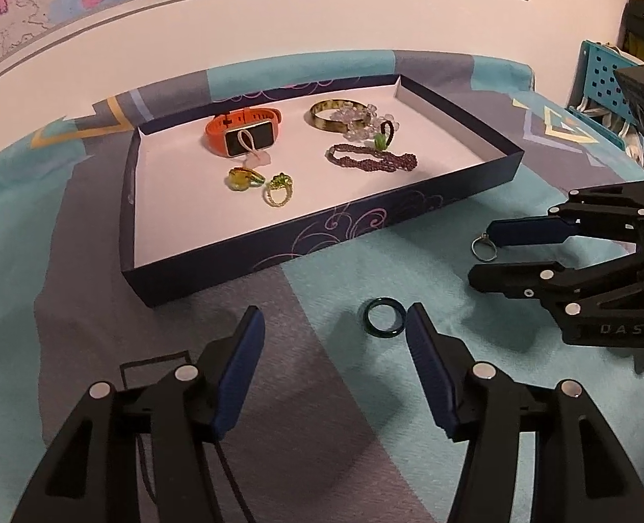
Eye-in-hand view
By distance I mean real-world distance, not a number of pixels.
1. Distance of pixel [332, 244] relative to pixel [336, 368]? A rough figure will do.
Approximately 8cm
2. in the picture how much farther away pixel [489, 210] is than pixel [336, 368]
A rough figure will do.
Approximately 7cm
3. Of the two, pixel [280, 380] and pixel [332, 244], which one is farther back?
Pixel [332, 244]
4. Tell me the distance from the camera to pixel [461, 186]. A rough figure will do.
Approximately 20cm
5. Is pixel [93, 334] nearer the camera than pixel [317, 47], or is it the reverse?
Pixel [93, 334]
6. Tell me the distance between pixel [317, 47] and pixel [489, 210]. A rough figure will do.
Approximately 30cm
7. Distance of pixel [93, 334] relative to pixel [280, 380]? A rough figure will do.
Approximately 11cm
